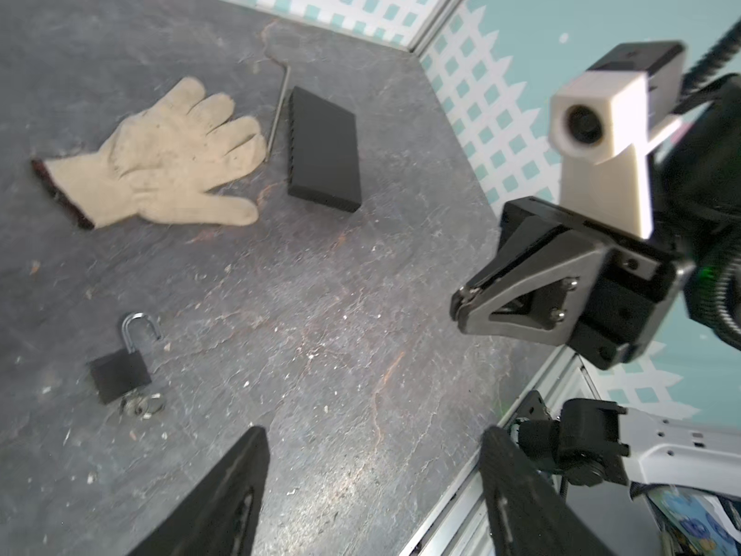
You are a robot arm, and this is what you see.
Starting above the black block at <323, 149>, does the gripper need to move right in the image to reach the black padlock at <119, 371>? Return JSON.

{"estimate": "no"}

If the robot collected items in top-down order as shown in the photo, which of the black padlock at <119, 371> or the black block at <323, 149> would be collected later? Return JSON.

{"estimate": "the black padlock"}

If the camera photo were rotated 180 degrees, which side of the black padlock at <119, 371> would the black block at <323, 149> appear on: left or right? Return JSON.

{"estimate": "left"}

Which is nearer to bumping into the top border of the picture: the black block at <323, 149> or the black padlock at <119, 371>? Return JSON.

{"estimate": "the black block"}

